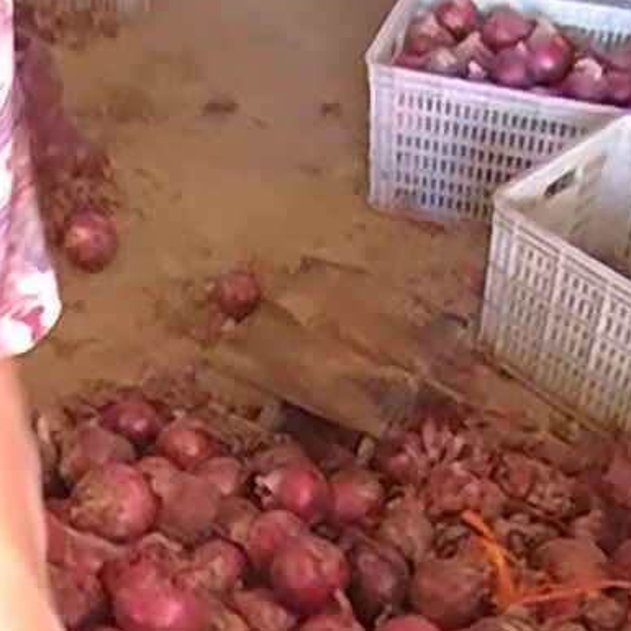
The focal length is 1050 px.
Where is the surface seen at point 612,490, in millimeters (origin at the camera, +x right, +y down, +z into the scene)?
(401, 236, 1372)

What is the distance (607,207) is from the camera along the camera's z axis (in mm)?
1762

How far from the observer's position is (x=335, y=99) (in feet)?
7.469

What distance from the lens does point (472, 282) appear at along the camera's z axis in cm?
172.7

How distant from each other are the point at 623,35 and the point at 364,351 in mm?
835

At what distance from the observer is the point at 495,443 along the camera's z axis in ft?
4.849

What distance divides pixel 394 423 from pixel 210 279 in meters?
0.519

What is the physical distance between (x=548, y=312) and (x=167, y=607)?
2.355 ft

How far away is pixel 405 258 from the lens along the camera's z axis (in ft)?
6.135

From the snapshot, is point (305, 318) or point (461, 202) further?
point (461, 202)

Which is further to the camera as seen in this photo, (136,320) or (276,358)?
(136,320)

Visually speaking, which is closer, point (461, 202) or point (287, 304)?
point (287, 304)

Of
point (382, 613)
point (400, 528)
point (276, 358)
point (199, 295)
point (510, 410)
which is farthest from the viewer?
point (199, 295)

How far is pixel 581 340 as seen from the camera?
1465 millimetres

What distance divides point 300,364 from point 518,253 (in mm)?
354

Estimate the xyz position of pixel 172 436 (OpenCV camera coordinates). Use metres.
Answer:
(-0.198, 0.171, 1.475)

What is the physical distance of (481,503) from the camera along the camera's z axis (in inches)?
53.68

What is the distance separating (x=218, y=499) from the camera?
1.364 metres

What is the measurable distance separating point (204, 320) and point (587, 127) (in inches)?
26.81

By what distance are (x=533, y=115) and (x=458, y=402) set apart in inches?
19.11

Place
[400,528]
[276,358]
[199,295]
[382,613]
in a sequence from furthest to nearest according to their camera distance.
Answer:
[199,295], [276,358], [400,528], [382,613]

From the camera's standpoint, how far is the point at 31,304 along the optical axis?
12.16 inches

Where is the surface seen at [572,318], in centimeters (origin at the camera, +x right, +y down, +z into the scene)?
(36.4, 0.5, 146.0)
